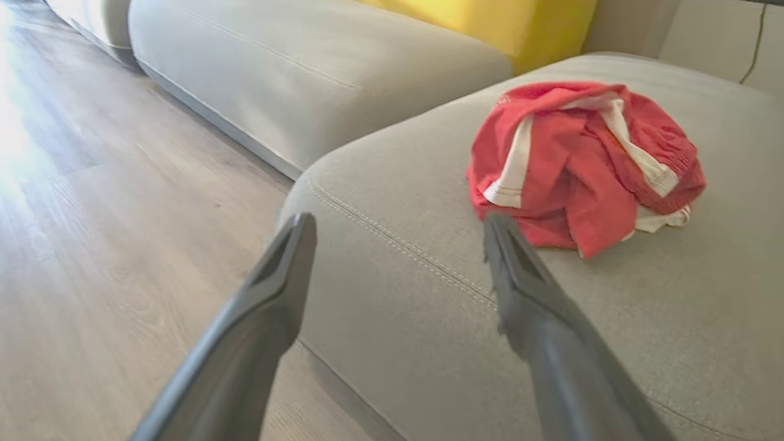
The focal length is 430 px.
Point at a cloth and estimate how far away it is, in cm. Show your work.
Position in the image: (584, 158)
Edges: (549, 246), (626, 88)
Size in the image = sqrt((626 - 549)^2 + (246 - 88)^2) = 176 px
Physical size: about 15.9 cm
Distance from the camera = focal length * physical size / size in the image = 430 * 15.9 / 176 = 38.8 cm
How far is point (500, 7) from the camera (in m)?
1.105
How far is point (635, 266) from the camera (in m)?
0.375
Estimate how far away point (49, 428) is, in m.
0.523
